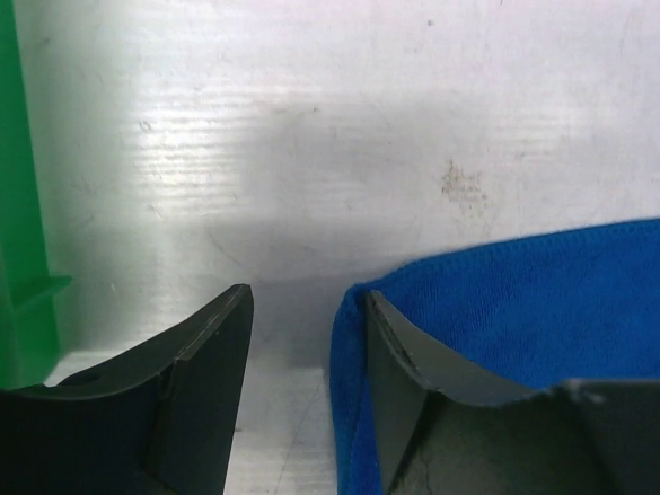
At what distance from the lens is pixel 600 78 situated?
0.547 ft

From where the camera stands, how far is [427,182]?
164 mm

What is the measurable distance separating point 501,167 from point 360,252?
6.2 cm

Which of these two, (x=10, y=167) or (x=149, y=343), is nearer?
(x=149, y=343)

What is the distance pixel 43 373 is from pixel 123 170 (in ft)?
0.238

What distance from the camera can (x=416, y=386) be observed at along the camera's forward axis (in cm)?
7.2

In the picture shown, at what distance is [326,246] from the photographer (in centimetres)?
16.3

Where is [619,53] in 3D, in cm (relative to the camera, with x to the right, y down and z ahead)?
(10.8, -7.3, 16.6)

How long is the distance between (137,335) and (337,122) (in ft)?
0.348

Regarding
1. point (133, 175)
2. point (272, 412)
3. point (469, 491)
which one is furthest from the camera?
point (272, 412)

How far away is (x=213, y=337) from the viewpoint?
4.06 inches

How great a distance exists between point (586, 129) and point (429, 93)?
0.209ft

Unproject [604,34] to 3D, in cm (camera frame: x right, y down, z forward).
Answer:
(10.1, -7.9, 16.4)

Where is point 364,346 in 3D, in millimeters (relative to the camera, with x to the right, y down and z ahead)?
(13, 38, 170)

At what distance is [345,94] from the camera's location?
15.5 centimetres

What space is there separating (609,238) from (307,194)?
0.402ft

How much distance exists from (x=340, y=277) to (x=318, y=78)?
7.1 centimetres

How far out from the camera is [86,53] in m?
0.142

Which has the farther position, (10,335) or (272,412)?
(272,412)

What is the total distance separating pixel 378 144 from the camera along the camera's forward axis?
0.159 metres

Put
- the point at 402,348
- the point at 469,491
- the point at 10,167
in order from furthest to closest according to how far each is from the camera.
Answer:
the point at 10,167 → the point at 402,348 → the point at 469,491

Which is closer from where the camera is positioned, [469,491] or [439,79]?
[469,491]

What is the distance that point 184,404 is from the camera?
0.271 ft
